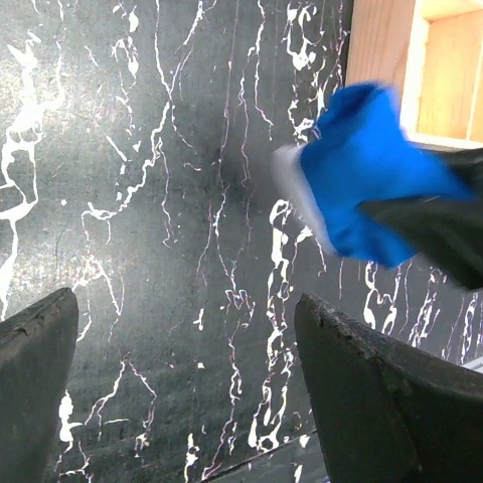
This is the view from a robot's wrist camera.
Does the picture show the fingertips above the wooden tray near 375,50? Nope.
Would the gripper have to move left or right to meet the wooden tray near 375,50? Should be right.
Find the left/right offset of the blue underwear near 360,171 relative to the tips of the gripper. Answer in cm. 8.7 cm to the right to line up with the blue underwear near 360,171.
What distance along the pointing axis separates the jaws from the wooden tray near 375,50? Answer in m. 0.232 m or so.
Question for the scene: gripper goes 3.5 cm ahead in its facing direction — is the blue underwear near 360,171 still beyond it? Yep.
